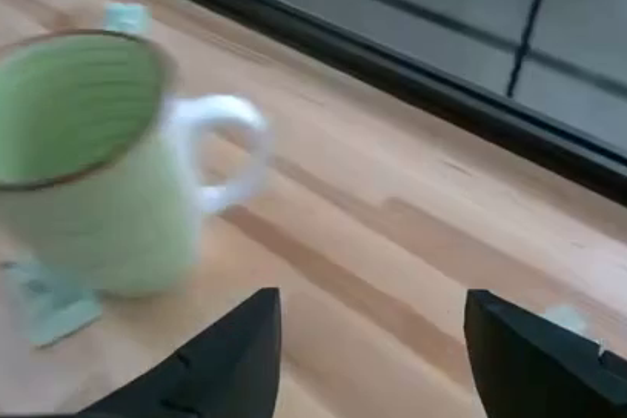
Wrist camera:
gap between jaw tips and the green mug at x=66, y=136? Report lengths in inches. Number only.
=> 6.8
